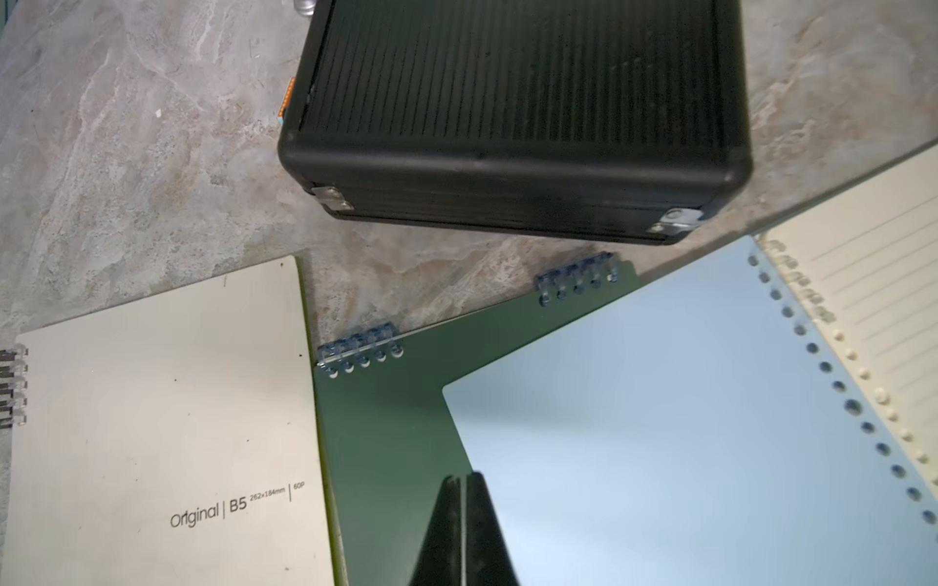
<question>Which of the beige notebook near (167, 479) or the dark green notebook near (392, 446) would a right-to-left scan of the image pass over second?
(A) the dark green notebook (B) the beige notebook</question>
<answer>B</answer>
<question>Where would the beige notebook near (167, 479) land, bottom or top, once the image is given a quarter-turn counterclockwise?
(A) bottom (B) top</question>
<answer>A</answer>
<question>To push the blue cover near (669, 446) off the farther of the photo's left and right edges, which side of it do I poke, right or left?
(A) left (B) right</question>
<answer>B</answer>
